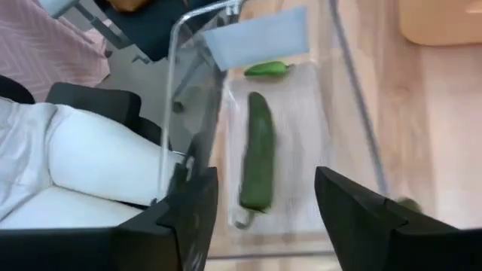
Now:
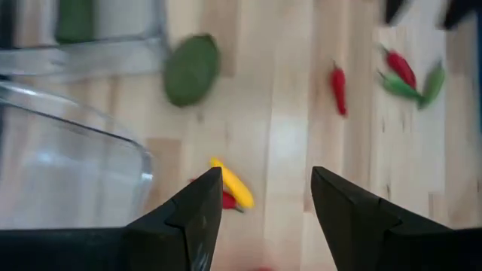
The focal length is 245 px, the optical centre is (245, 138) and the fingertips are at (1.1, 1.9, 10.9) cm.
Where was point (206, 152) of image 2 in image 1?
out of view
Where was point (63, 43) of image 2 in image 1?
[249, 209]
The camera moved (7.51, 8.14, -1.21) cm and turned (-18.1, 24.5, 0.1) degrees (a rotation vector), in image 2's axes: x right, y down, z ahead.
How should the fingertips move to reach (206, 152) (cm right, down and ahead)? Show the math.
Same point in image 1: out of view, so can't triangulate
Depth by eye ~ 26.9 cm
Right of the camera = (x - centre x) * depth / focal length = (206 - 245) * 26.9 / 245 = -4.3 cm
Down from the camera = (y - centre y) * depth / focal length = (152 - 138) * 26.9 / 245 = 1.5 cm
From the fingertips = (right, down, depth) - fingertips = (-4.3, 1.5, 26.9) - (1.1, 1.9, 10.9) = (-5.4, -0.4, 16.0) cm
Is that point where the fingertips would close? no
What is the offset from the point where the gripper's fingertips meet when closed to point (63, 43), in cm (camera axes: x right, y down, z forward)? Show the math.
Same point in image 1: (249, 209)
Lens distortion: small
Without the rotation = (249, 209) rotated by (18.1, -24.5, -0.1) degrees = (139, 131)
Shift in y = 131 - 43 = 88 px
Pixels from centre = 131 - 138 = -7 px
Depth = (focal length * move down - pixels from centre * move ahead) / shift = (245 * 8.14 - (-7) * (-1.21)) / 88 = (1994.3 - 8.47) / 88 = 1985.83 / 88 = 22.6 cm
Right of the camera ~ -17.0 cm
Down from the camera ~ -8.8 cm
From the fingertips = (right, down, depth) - fingertips = (-17.0, -8.8, 22.6) - (1.1, 1.9, 10.9) = (-18.1, -10.7, 11.7) cm
Is that point where the fingertips would close? no
